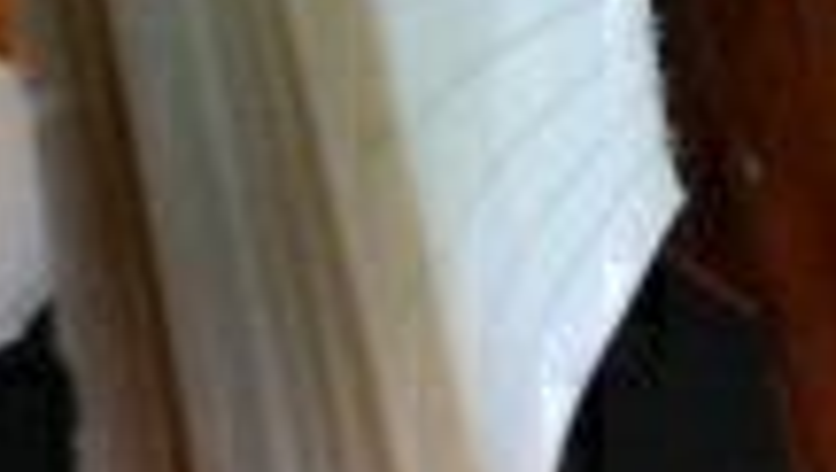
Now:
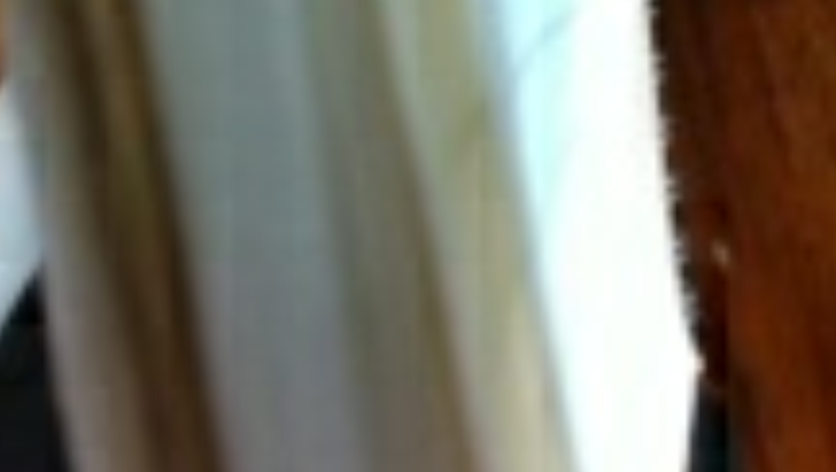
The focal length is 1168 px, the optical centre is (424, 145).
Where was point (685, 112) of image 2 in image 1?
[719, 29]
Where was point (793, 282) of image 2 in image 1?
[811, 181]
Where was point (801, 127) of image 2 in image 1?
[817, 21]
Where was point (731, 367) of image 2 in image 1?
[758, 281]
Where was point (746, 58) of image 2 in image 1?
out of view
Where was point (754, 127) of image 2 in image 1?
[778, 31]
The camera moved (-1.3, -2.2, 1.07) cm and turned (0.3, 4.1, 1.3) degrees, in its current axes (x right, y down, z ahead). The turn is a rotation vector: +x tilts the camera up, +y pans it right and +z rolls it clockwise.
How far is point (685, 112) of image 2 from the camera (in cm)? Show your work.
In image 1: (719, 29)
Lens distortion: small
Corrected for the turn = (719, 29) rotated by (-0.3, -4.1, -1.3) degrees = (629, 31)
Parallax in y = 31 − 112 = -81 px
Pixels from centre = 31 − 145 = -114 px
Depth = (focal length × move down − pixels from centre × move ahead) ÷ parallax = (1168 × (-2.2) − (-114) × 1.07) ÷ (-81) = (-2569.6 − (-121.98)) ÷ (-81) = -2447.62 ÷ (-81) = 30.2 cm
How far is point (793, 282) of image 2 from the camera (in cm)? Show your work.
In image 1: (811, 181)
Lens distortion: small
Corrected for the turn = (811, 181) rotated by (-0.3, -4.1, -1.3) degrees = (721, 179)
Parallax in y = 179 − 282 = -103 px
Pixels from centre = 179 − 145 = 34 px
Depth = (focal length × move down − pixels from centre × move ahead) ÷ parallax = (1168 × (-2.2) − 34 × 1.07) ÷ (-103) = (-2569.6 − 36.38) ÷ (-103) = -2605.98 ÷ (-103) = 25.3 cm
